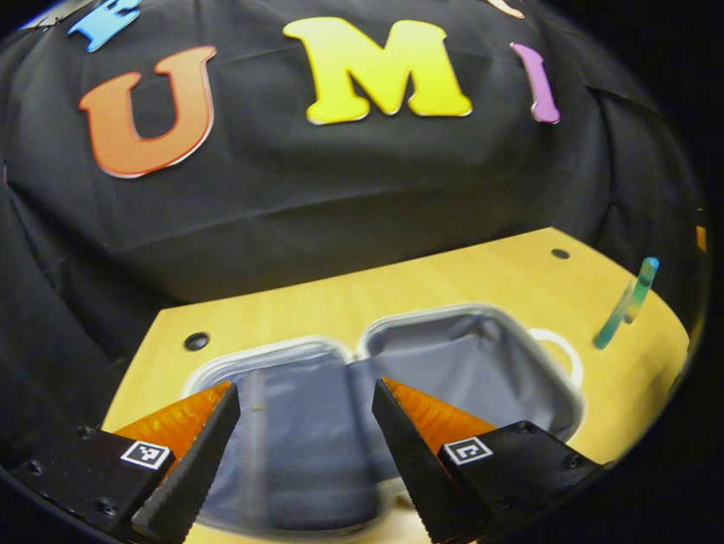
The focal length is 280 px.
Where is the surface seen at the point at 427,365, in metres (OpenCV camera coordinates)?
(0.091, 0.137, 0.335)

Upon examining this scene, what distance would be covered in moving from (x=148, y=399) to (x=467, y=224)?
71.3 cm

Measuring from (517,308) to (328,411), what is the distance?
1.228ft

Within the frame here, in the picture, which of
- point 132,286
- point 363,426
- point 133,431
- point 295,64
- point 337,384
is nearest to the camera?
point 133,431

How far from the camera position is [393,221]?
0.533 m

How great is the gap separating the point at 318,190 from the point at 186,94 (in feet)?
1.099

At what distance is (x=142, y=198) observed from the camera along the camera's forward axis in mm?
370

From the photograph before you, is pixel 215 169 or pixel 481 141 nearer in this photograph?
pixel 215 169

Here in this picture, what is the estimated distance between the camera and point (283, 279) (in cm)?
53.0

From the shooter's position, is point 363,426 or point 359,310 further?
point 359,310

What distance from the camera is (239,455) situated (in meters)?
0.184

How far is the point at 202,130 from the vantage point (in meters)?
0.356

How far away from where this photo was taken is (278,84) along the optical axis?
35.5cm

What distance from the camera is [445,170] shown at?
1.649ft

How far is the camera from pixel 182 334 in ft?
1.330

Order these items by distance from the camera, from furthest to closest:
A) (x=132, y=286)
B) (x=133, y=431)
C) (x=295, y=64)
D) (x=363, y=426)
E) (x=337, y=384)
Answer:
(x=132, y=286), (x=295, y=64), (x=337, y=384), (x=363, y=426), (x=133, y=431)

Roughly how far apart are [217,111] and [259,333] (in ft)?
1.477

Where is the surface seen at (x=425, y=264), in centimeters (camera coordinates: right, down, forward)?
(14.1, -1.9, 58.8)

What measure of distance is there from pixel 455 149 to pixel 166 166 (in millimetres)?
560

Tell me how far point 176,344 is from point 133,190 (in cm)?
34.2

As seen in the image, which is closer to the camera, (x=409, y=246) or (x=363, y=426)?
(x=363, y=426)

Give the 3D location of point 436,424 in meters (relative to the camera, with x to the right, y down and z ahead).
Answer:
(0.035, 0.072, 0.097)

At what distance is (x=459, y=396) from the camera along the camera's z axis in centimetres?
28.8
